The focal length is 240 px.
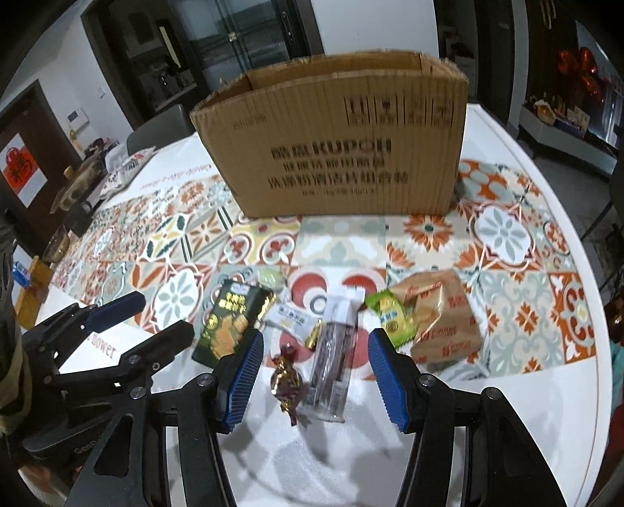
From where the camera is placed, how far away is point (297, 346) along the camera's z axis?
7.43 inches

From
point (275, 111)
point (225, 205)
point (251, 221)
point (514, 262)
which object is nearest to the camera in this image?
point (275, 111)

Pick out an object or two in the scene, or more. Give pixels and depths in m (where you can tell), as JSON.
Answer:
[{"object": "lime-green packet", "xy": [392, 318], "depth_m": 0.172}, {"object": "clear-wrapped stick", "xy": [333, 359]}, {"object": "foil candy", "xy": [286, 380], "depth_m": 0.158}]

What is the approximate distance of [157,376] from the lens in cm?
19.5

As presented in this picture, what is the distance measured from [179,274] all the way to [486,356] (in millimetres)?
334

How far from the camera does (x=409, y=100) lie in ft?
0.427

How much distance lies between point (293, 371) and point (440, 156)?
0.682 feet

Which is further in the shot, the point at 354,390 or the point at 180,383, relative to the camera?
the point at 180,383

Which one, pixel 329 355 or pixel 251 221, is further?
pixel 251 221

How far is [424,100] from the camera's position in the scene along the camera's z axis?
0.413 ft

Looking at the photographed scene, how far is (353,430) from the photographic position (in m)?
0.144

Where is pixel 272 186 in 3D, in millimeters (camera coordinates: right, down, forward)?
(-44, -83, 230)

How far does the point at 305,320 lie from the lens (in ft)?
0.630

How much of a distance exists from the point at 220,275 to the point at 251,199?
9.0 cm

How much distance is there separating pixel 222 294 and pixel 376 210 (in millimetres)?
176

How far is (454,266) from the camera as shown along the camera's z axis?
0.637 ft

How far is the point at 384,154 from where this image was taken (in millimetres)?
177

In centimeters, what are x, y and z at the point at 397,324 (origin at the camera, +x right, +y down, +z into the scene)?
(6.2, 4.2, 17.0)
